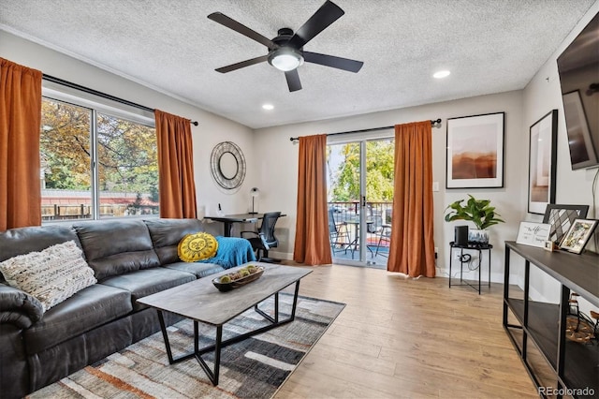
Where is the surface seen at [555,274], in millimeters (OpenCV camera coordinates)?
(1274, 375, 1295)

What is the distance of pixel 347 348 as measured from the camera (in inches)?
77.6

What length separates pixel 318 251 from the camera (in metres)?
4.46

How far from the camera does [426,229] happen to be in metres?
3.71

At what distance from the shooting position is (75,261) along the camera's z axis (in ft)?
6.70

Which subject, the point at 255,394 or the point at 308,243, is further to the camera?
the point at 308,243

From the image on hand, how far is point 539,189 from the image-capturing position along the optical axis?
8.83 feet

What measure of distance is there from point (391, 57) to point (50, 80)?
10.5 feet

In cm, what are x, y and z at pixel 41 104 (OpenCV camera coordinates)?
(-234, -86, 237)

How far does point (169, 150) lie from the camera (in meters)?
3.39

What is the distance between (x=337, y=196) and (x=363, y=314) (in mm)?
2383

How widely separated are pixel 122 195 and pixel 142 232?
0.67 m

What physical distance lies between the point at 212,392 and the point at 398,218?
3.21 m

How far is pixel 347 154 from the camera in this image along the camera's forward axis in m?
4.51

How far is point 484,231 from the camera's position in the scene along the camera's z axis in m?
3.23

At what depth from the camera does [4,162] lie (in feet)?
6.74

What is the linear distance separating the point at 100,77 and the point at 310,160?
2.95 metres

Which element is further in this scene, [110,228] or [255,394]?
[110,228]

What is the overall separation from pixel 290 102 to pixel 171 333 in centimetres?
314

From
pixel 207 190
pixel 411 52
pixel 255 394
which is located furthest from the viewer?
pixel 207 190

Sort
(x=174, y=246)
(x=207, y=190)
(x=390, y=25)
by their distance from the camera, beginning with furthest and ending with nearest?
1. (x=207, y=190)
2. (x=174, y=246)
3. (x=390, y=25)

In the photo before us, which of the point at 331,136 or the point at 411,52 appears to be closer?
the point at 411,52

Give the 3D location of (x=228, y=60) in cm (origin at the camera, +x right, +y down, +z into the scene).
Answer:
(-71, -139, 261)
